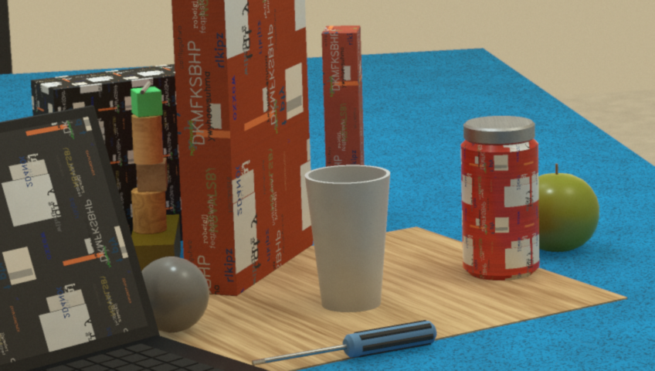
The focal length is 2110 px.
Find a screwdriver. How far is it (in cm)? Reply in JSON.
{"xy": [373, 342], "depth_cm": 166.6}
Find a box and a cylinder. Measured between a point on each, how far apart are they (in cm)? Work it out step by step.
Box: pixel (343, 95), depth ≈ 210.5 cm
Cylinder: pixel (148, 212), depth ≈ 193.5 cm
Offset in the image plane ≈ 21.3 cm
Depth offset = 210.5 - 193.5 = 17.0 cm
Total distance = sqrt(offset in the image plane^2 + depth offset^2) = sqrt(21.3^2 + 17.0^2) = 27.3 cm
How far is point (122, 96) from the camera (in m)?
2.007
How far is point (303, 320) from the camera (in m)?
1.777
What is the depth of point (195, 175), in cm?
184.4
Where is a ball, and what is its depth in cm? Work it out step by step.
Position in the image: (176, 293)
Opposite edges: (168, 256), (189, 328)
Apparent size = sqrt((189 - 168)^2 + (328 - 256)^2) = 75 px
Actual size ≈ 6.1 cm
Depth = focal length * actual size / apparent size = 2110 * 6.1 / 75 = 171.6 cm
